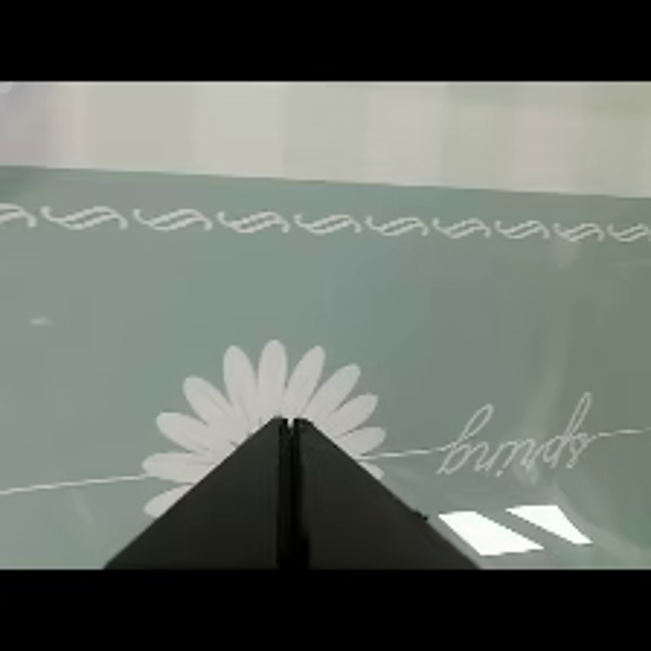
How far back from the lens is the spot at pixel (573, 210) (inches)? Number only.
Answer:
14.1
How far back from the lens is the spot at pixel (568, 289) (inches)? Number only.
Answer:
14.5
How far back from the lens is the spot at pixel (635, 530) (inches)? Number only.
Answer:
16.7
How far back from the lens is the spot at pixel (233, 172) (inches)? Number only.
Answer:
11.7
